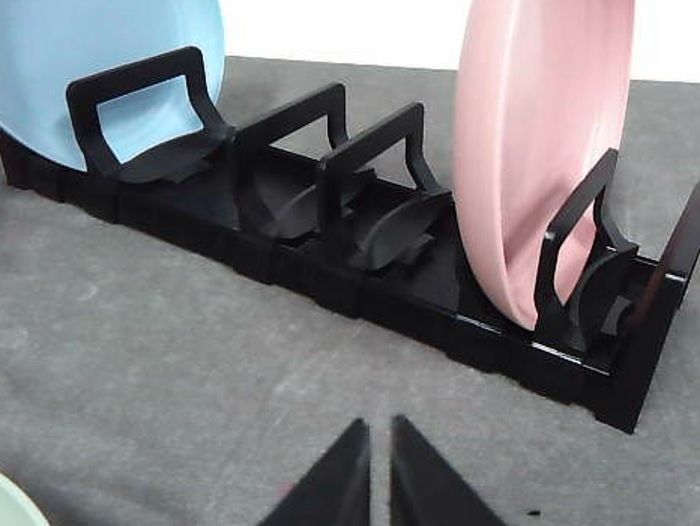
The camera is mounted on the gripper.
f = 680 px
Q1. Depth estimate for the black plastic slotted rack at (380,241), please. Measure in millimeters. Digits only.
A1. 360

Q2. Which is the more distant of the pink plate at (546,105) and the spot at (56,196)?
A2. spot at (56,196)

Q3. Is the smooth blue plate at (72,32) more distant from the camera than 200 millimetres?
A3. Yes

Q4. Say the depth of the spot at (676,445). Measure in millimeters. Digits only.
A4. 274

